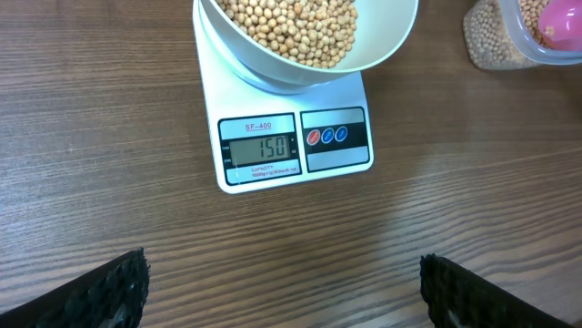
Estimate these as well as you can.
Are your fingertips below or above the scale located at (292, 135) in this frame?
Below
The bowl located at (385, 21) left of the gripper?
No
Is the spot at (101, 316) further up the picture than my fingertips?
No
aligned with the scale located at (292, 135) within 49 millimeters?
Yes
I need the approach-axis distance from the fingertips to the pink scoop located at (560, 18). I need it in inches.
About 12.0 inches
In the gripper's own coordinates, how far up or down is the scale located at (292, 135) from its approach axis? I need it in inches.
Down by 0.8 inches
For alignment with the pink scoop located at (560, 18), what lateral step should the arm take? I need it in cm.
Right by 30.6 centimeters
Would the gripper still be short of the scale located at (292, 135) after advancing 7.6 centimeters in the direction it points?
Yes
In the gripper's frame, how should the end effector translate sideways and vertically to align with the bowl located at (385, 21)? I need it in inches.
Right by 3.0 inches / up by 2.8 inches
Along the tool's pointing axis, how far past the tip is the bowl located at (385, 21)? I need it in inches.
About 7.7 inches
